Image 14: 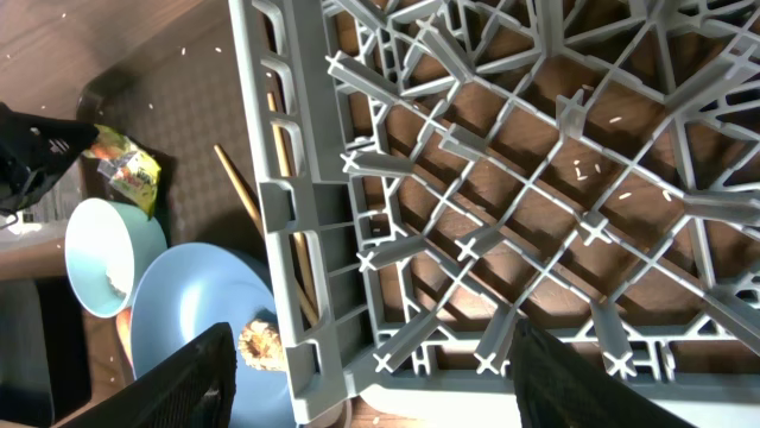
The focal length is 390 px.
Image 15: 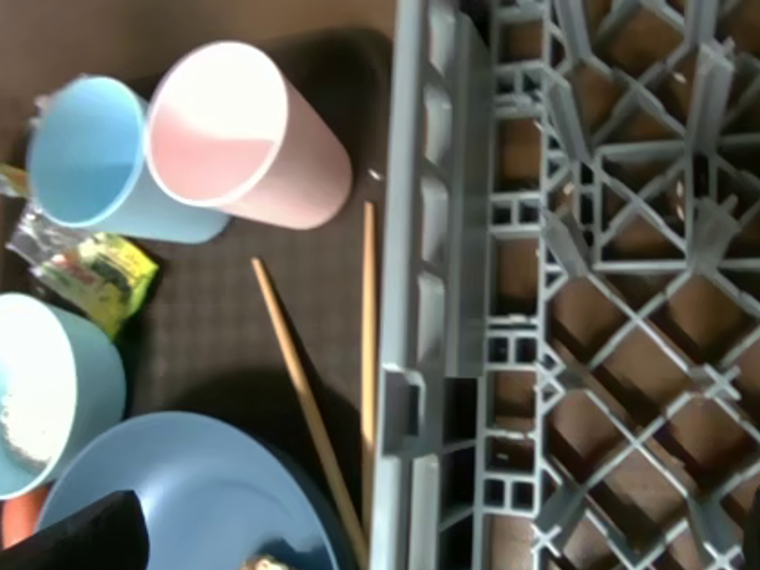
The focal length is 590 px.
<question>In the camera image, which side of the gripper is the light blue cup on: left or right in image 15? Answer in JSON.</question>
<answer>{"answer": "left"}</answer>
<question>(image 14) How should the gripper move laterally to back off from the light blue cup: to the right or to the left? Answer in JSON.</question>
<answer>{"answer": "right"}</answer>
